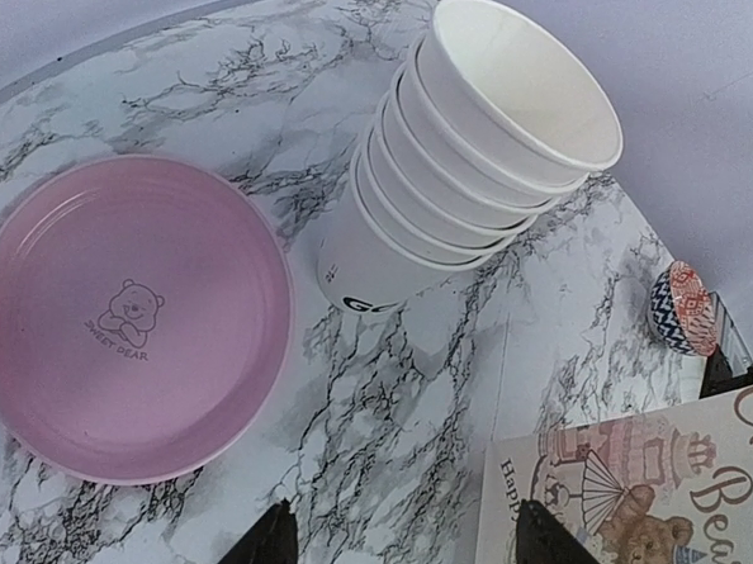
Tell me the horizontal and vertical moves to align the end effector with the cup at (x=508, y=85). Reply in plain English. Shift it 48 millimeters right and 104 millimeters up.
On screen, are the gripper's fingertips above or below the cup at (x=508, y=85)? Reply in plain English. In the 2D image, the gripper's fingertips are below the cup at (x=508, y=85).
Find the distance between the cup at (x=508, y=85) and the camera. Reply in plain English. Estimated at 175 millimeters.
